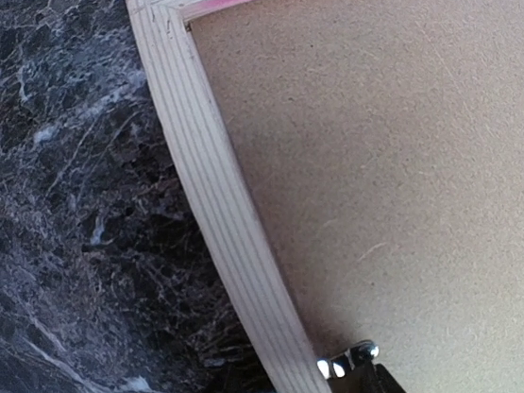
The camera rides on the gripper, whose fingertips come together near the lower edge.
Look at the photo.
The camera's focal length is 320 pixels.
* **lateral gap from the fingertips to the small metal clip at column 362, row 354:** 2 cm to the right
